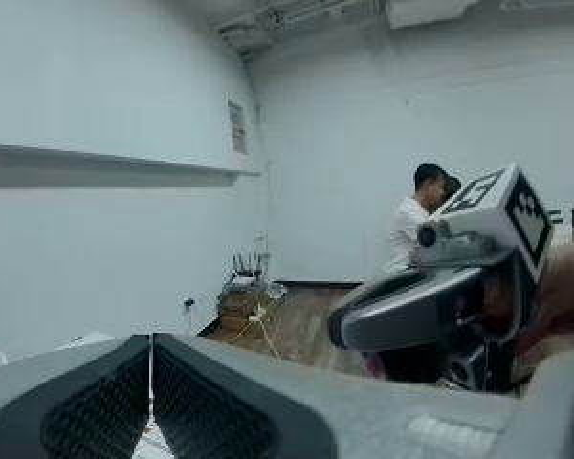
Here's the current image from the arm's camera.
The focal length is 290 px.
What distance separates pixel <400, 232> from the camera? Round it.
=> The depth is 2.2 metres.
does pixel <199, 197> exceed 5 metres in distance from the camera
(yes/no)
=> No.
Give me the range from the camera to pixel <249, 111>. Round it.
=> I'd say 3.4 metres.
Is the distance from the camera to pixel <243, 167> greater than the distance to pixel <255, 100>? (yes/no)
=> No.
